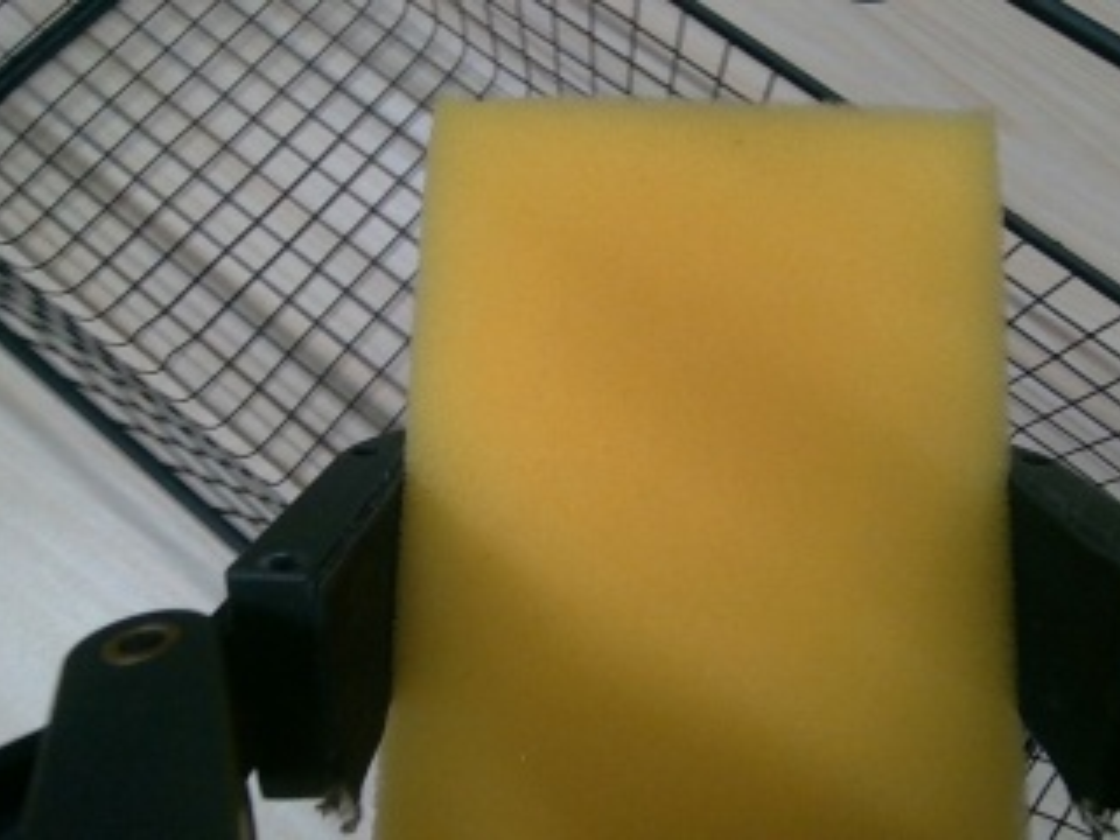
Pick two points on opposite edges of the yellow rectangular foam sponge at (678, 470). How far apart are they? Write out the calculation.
True size: about 6.5 cm
Opposite edges: (407, 470), (1006, 470)
Size in pixels = 1006 - 407 = 599 px
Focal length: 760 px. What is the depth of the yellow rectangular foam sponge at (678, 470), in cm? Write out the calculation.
Distance from the camera = focal length * true size / size in pixels = 760 * 6.5 / 599 = 8.2 cm
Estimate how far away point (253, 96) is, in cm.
24.4
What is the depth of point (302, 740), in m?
0.067
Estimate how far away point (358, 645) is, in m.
0.071
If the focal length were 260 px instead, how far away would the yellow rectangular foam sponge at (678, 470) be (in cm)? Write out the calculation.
Distance from the camera = focal length * true size / size in pixels = 260 * 6.5 / 599 = 2.8 cm
